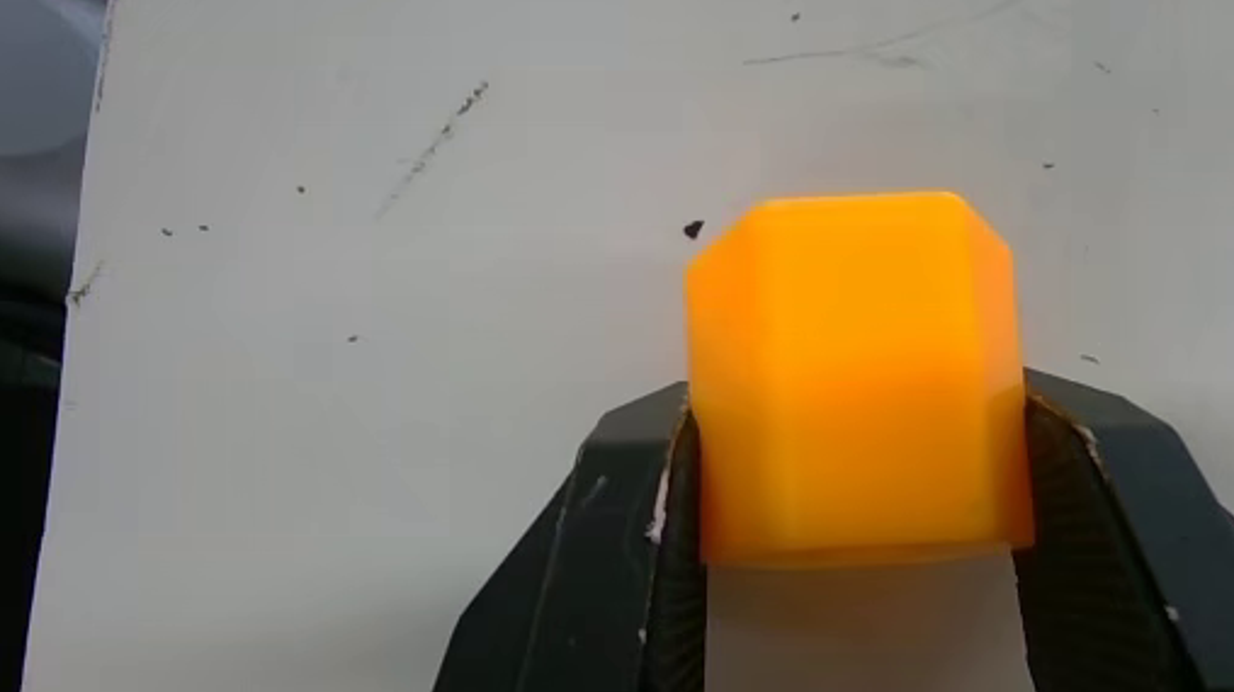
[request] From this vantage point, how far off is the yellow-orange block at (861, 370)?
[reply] About 8.1 centimetres.
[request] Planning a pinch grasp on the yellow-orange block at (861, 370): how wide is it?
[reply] About 3.0 centimetres.
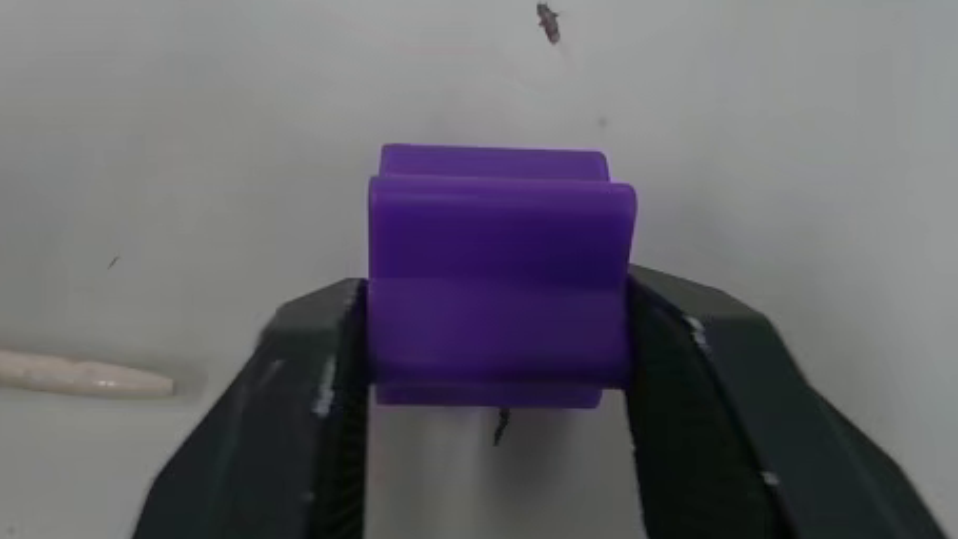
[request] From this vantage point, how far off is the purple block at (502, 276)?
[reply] About 9.0 centimetres.
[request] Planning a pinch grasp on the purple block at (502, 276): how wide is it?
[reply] About 2.8 centimetres.
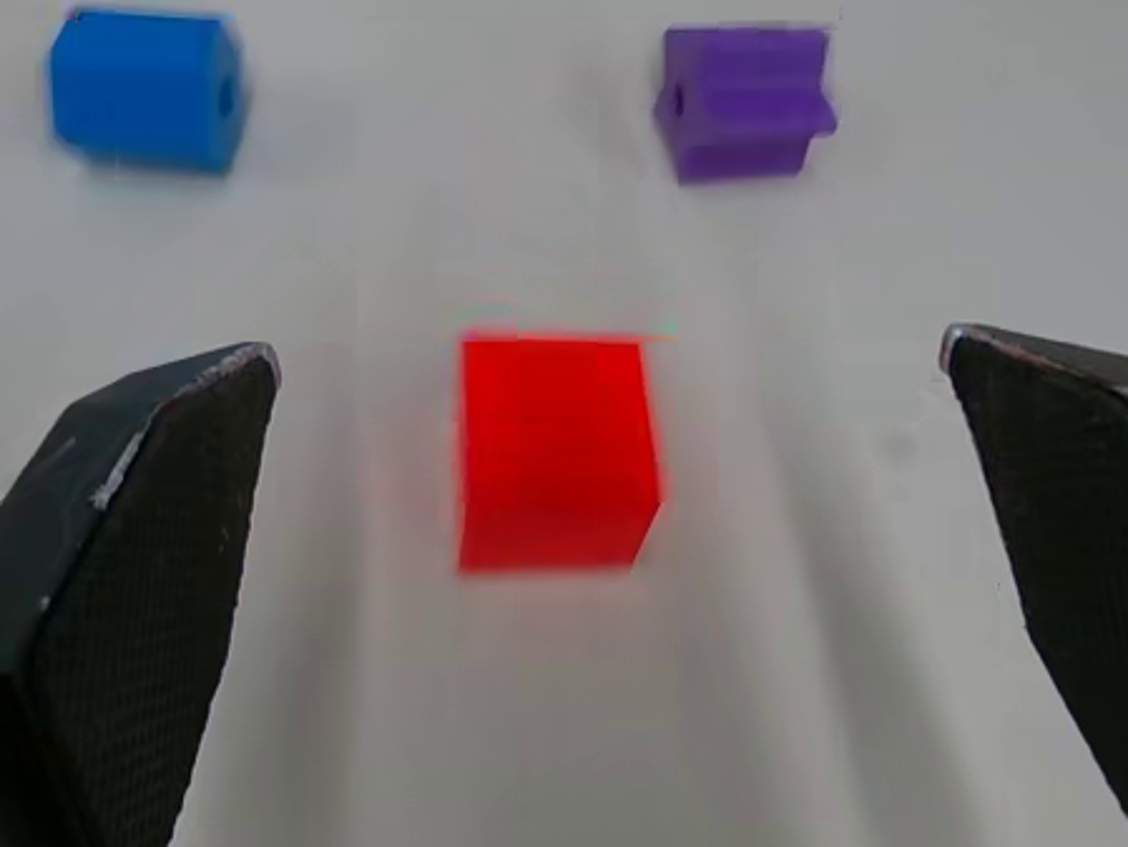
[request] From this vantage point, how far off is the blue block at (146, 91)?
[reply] About 19.7 centimetres.
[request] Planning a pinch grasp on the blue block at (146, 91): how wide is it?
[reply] About 3.8 centimetres.
